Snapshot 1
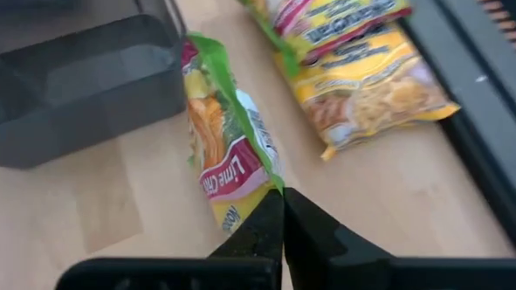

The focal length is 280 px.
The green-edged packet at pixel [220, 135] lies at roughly five inches from the camera.
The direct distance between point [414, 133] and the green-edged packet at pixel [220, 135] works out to nine inches.
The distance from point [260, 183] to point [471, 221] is ten inches.
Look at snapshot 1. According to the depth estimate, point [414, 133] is eleven inches from the camera.
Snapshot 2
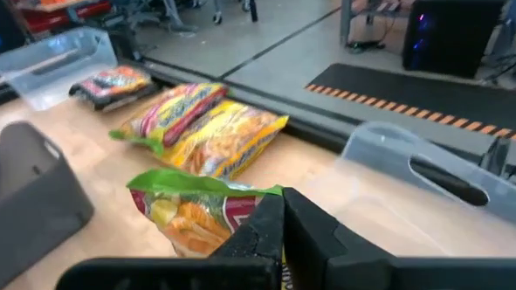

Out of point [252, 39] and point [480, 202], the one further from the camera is point [252, 39].
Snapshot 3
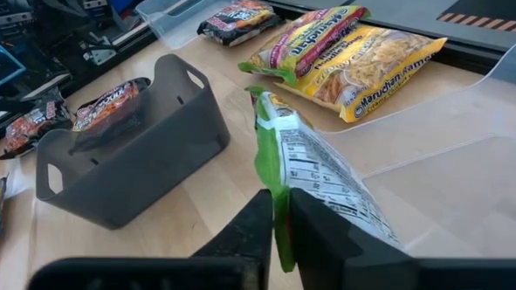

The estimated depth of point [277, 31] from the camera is nineteen inches.
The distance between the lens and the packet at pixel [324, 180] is four inches.
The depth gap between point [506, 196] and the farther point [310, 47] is five inches.
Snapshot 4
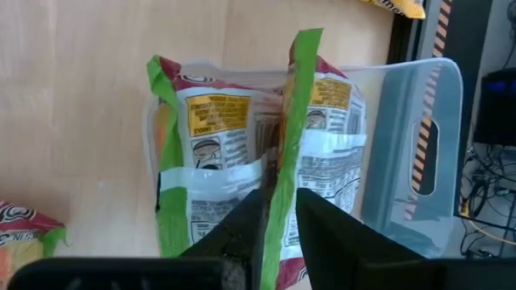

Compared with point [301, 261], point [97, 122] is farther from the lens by one inch.
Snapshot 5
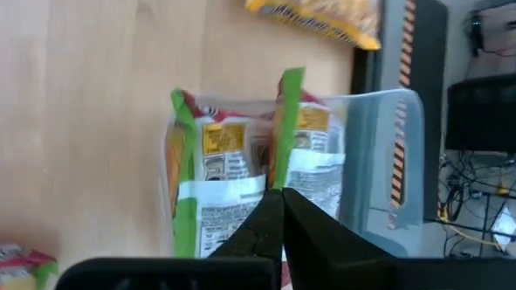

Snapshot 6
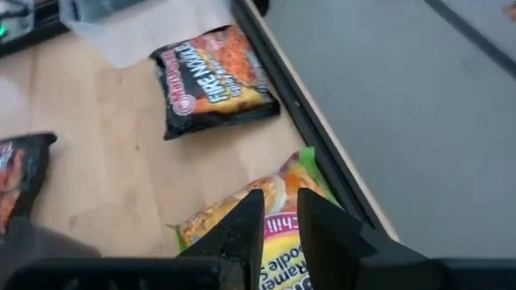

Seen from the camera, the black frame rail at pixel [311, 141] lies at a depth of eleven inches.
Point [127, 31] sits sixteen inches from the camera.
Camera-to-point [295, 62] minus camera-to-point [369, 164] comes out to thirteen inches.
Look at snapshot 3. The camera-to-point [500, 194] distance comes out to eight inches.
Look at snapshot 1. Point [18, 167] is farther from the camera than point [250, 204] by four inches.
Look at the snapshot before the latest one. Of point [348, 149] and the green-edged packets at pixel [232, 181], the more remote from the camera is point [348, 149].
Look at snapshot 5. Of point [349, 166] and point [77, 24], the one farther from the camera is point [349, 166].
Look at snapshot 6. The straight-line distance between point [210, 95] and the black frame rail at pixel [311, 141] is four inches.
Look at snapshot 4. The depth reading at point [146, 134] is seven inches.
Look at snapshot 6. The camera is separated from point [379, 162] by forty-five inches.
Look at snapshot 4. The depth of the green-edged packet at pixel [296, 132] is five inches.
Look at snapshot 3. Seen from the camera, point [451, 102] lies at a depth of eleven inches.
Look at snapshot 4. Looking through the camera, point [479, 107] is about seventy-five inches away.
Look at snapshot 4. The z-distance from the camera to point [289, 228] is five inches.
